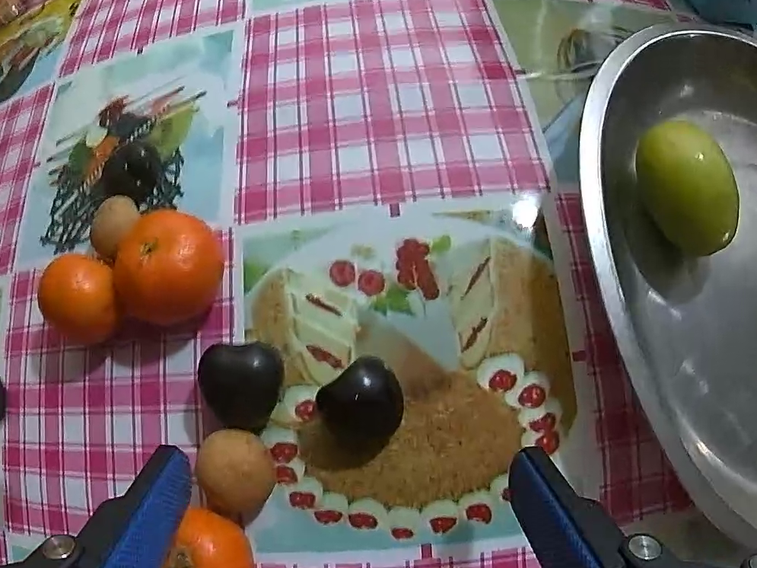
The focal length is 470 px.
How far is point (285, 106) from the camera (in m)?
0.18
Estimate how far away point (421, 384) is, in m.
0.15
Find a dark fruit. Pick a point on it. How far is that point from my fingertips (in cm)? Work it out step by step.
Where the fingertips would meet: at (350, 456), depth ≈ 12.9 cm
Dark fruit: at (240, 379), depth ≈ 14.0 cm
Forward = object depth - fingertip depth = 14.0 - 12.9 = 1.1 cm
Right of the fingertips ≈ -3.3 cm
Down from the fingertips ≈ -2.1 cm
Total distance = √(forward² + right² + down²) = √(1.1² + (-3.3)² + (-2.1)²) = 4.1 cm
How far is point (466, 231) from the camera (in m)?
0.16
